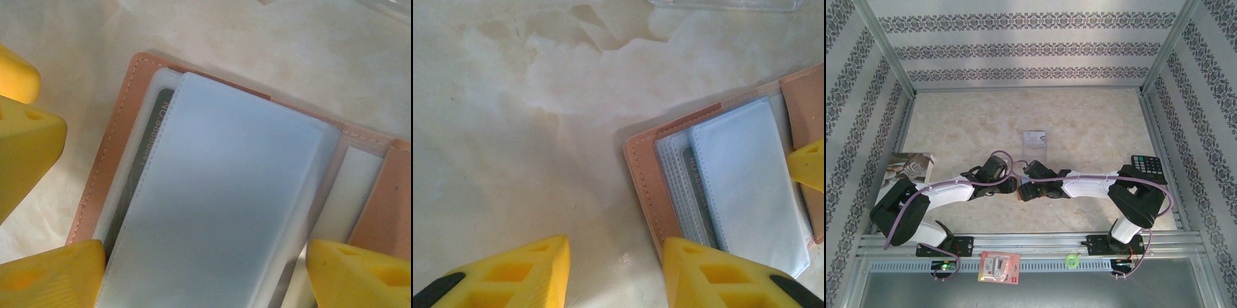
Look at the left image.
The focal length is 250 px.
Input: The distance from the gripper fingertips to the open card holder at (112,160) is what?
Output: 0.054 m
